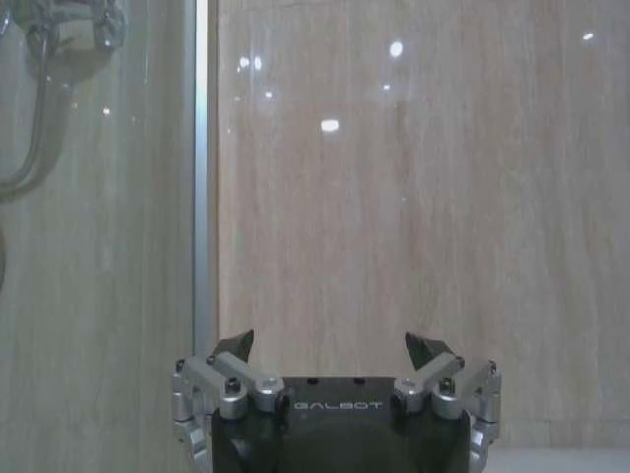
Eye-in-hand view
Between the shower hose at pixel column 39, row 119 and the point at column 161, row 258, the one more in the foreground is the point at column 161, row 258.
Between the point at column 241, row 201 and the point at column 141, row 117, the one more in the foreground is the point at column 141, row 117.
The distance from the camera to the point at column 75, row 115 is 573 mm.
